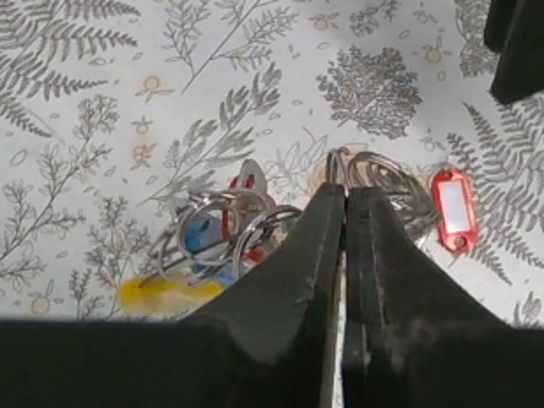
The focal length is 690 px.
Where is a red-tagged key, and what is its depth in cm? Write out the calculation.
Position in the image: (458, 228)
Edge pixels: (448, 167), (462, 253)
Size in pixels = sqrt((462 - 448)**2 + (253 - 167)**2) = 87 px
Physical size ~ 5.0 cm
Depth = focal length * physical size / size in pixels = 690 * 5.0 / 87 = 39.7 cm
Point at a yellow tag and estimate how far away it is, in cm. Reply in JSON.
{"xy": [149, 294], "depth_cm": 36.8}
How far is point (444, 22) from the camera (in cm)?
43.6
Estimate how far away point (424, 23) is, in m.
0.434
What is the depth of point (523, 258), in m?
0.401
